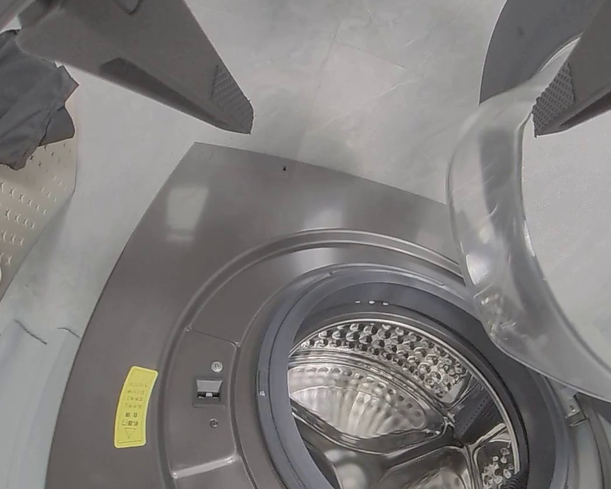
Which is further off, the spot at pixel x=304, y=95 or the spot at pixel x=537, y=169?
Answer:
spot at pixel x=537, y=169
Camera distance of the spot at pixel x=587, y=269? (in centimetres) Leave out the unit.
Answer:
86.3
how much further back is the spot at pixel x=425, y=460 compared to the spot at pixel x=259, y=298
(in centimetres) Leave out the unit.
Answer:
15.5
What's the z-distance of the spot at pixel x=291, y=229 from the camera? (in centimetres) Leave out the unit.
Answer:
36.6
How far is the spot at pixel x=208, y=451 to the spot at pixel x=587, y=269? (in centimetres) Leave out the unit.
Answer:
136.3
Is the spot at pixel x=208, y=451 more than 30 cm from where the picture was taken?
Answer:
No
